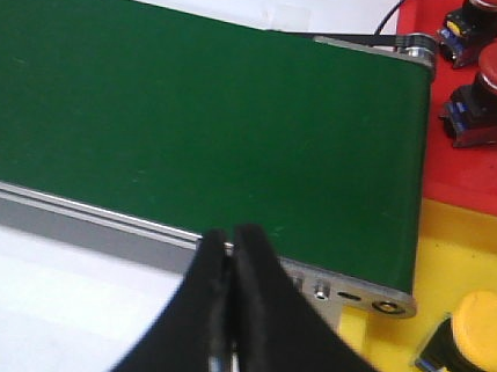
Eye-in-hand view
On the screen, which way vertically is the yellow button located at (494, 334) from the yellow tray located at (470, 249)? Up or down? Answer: Down.
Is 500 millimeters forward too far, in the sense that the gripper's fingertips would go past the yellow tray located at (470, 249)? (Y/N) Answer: Y.
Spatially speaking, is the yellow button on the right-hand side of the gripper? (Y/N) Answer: Y.
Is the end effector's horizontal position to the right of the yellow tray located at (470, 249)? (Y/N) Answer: N.
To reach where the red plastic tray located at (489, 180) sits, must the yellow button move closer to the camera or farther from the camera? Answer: Farther.
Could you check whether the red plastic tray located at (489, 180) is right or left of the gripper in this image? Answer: Right.
